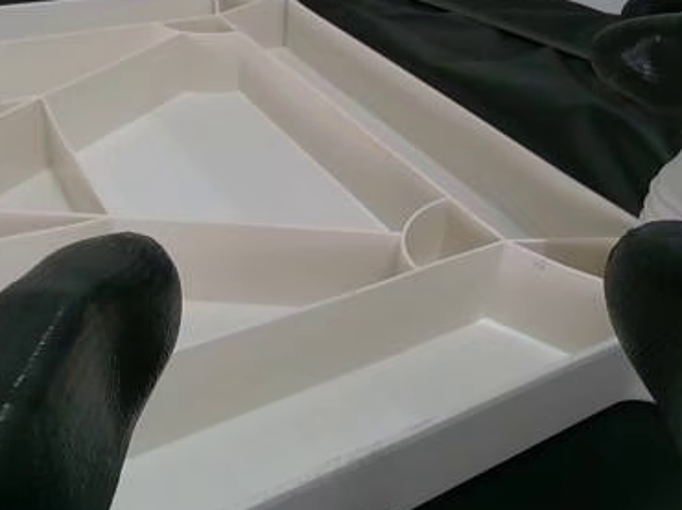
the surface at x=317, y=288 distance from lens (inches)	9.7
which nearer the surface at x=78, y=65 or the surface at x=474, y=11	surface at x=78, y=65
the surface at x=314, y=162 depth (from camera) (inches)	12.7
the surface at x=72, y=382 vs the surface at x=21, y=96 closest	surface at x=72, y=382
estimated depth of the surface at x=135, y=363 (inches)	3.5
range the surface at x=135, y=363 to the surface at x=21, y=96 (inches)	11.5
